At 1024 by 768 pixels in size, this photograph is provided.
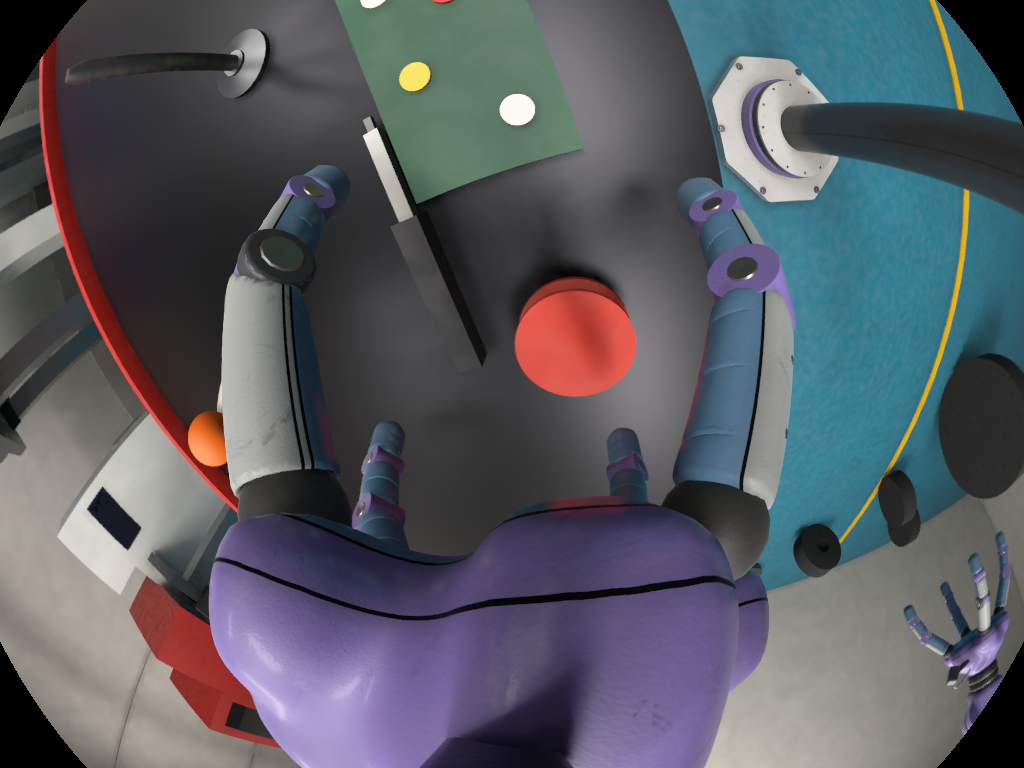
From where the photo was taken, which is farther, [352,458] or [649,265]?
[352,458]

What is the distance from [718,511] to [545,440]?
0.31 m

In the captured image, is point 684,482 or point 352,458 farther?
point 352,458

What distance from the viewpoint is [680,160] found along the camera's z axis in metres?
0.18

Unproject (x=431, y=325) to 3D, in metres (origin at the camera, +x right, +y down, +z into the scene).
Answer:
(-0.069, -0.050, 0.288)

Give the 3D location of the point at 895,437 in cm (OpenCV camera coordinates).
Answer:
(264.2, 36.9, 128.8)

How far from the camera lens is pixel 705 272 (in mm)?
226

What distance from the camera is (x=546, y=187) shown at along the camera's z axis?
0.688 ft

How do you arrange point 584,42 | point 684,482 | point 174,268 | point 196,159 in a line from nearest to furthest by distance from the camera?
1. point 684,482
2. point 584,42
3. point 196,159
4. point 174,268

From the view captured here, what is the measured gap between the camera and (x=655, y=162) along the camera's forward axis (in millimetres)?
186

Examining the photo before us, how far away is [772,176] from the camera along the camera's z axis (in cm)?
74.9

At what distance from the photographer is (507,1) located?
0.12 m

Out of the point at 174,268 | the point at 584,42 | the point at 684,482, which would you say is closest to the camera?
the point at 684,482

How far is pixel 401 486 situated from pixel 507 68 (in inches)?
18.51

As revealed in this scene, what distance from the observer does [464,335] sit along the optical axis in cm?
26.4

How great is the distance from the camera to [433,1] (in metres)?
0.12

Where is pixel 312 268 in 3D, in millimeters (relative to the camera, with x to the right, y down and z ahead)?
(-51, -30, 75)

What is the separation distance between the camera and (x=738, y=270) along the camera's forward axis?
0.07 metres

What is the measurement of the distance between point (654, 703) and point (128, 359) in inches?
33.57

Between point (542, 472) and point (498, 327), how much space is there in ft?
0.61

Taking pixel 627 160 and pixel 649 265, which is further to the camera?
pixel 649 265

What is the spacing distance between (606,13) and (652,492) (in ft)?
1.54

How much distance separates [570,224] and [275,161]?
258 mm
